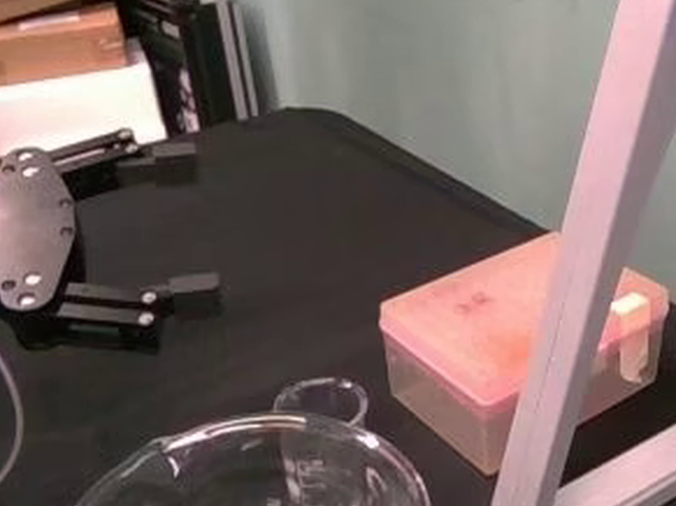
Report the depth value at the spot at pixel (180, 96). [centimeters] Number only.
175.0

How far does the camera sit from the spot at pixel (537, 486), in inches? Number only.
12.5

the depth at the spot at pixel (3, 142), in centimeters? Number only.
168.9

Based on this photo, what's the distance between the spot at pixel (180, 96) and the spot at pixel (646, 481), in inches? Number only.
58.9

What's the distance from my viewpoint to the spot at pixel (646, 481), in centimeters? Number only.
36.4

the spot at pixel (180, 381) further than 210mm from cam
yes

